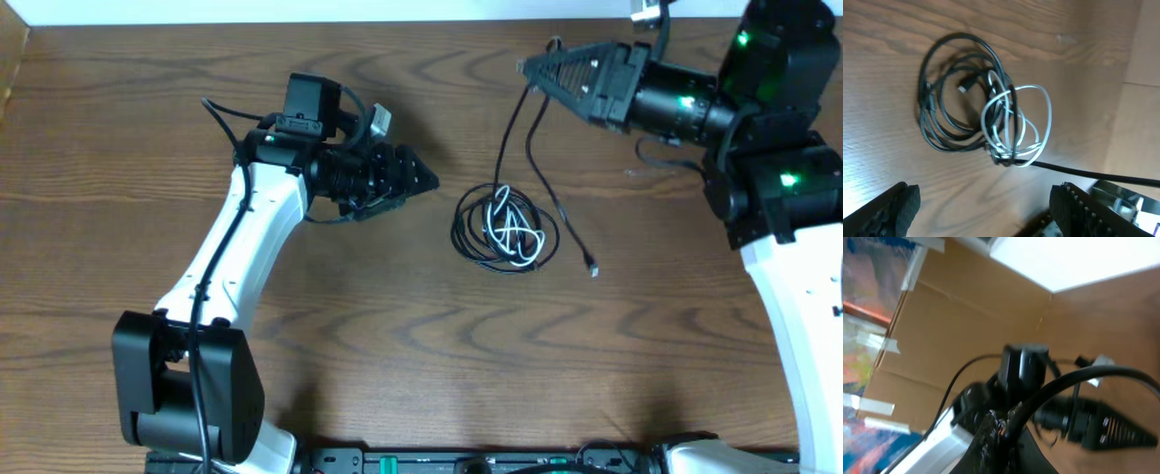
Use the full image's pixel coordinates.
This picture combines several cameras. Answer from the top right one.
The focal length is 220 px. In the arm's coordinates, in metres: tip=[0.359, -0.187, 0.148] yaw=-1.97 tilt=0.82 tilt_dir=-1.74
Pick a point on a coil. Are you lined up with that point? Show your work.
Coil: at (938, 99)
Spot straight below the gripper: (864, 120)
Offset right in the image ≈ 0.081 m
Offset up in the image ≈ 0.009 m
Image right, in the arm's axes = (cos(yaw), sin(yaw)) = (cos(-1.97), sin(-1.97)) = (-0.389, -0.921)
Image up, in the arm's axes = (-sin(yaw), cos(yaw)) = (0.921, -0.389)
Move = offset right · image right + offset up · image up = 0.081 · (-0.389, -0.921) + 0.009 · (0.921, -0.389) = (-0.023, -0.078) m
Target = tip + move = (0.359, -0.187) + (-0.023, -0.078) = (0.336, -0.265) m
Length of the move = √((-0.023)² + (-0.078)²) = 0.081 m
Lined up (within 0.02 m)? 0.081 ≥ 0.02, so no
